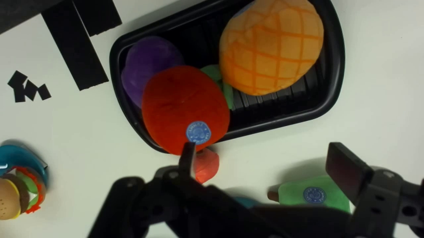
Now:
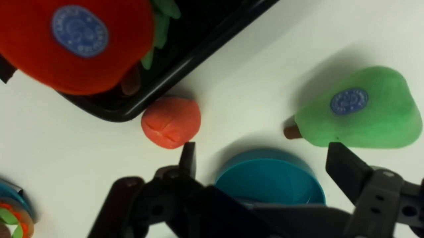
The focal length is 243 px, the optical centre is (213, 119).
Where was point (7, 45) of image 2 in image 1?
[158, 127]
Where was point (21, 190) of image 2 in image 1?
[46, 166]
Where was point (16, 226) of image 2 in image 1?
[36, 195]
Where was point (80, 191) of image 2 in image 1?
[97, 182]
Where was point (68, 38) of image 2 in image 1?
[192, 135]
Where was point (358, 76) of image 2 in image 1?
[324, 182]
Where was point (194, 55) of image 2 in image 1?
[233, 132]
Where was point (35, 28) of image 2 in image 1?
[179, 126]
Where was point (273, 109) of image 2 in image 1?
[266, 176]
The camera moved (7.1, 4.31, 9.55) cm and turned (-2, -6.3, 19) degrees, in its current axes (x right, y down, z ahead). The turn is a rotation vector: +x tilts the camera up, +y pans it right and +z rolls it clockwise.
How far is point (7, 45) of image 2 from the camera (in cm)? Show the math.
In image 1: (158, 127)
Lens distortion: small
Corrected for the turn = (158, 127) rotated by (2, 6.3, -19) degrees = (189, 131)
Disparity in x = 189 − 7 = 182 px
Pixels from centre = 189 − 213 = -24 px
Depth = (focal length × move right − pixels from centre × move ahead) ÷ disparity = (243 × 7.1 − (-24) × 9.55) ÷ 182 = (1725.3 − (-229.2)) ÷ 182 = 1954.5 ÷ 182 = 10.7 cm
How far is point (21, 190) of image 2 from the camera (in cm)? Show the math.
In image 1: (46, 166)
Lens distortion: small
Corrected for the turn = (46, 166) rotated by (2, 6.3, -19) degrees = (104, 199)
Disparity in x = 104 − 21 = 83 px
Pixels from centre = 104 − 213 = -109 px
Depth = (focal length × move right − pixels from centre × move ahead) ÷ disparity = (243 × 7.1 − (-109) × 9.55) ÷ 83 = (1725.3 − (-1040.95)) ÷ 83 = 2766.25 ÷ 83 = 33.3 cm
